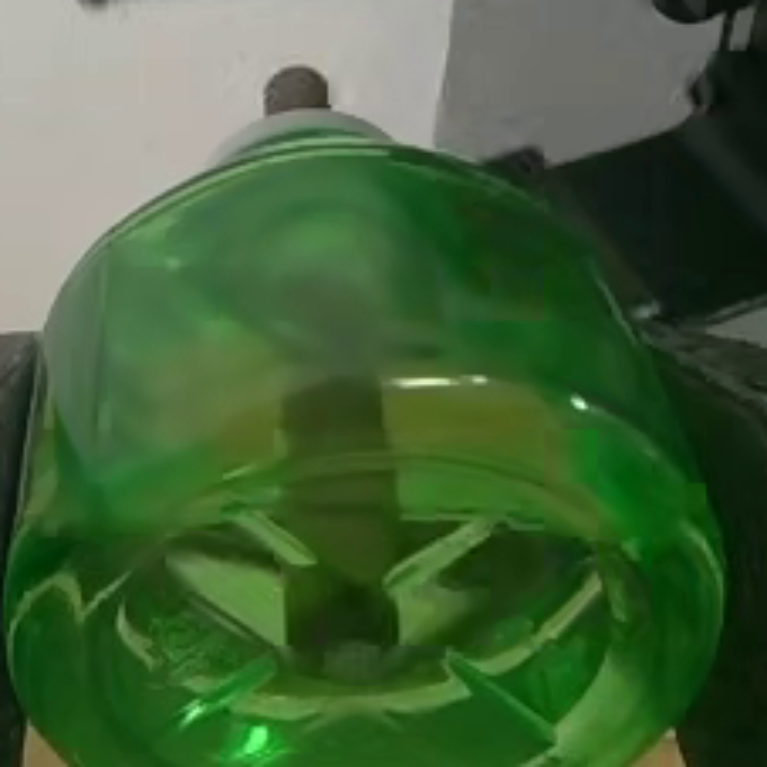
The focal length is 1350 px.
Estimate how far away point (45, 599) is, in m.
0.07
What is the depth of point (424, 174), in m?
0.09
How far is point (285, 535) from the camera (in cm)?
7.4
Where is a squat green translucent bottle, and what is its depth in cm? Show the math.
Position in the image: (366, 555)
Edges: (31, 441), (716, 542)
Size in the image = sqrt((716 - 31)^2 + (542 - 441)^2) = 692 px
Physical size ≈ 3.9 cm
Depth = focal length * physical size / size in the image = 1350 * 3.9 / 692 = 7.6 cm
